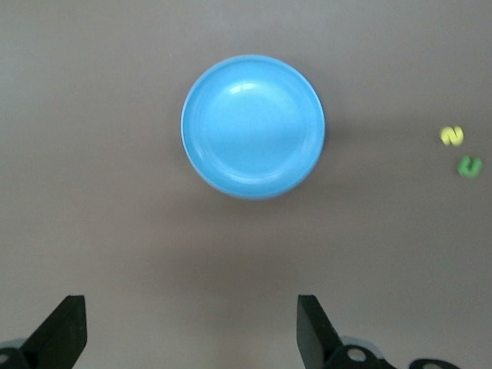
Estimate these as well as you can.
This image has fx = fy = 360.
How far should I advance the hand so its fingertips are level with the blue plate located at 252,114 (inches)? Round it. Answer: 14
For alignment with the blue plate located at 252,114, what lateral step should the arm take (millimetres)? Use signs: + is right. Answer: 63
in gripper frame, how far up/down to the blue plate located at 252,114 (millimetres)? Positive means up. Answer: 106
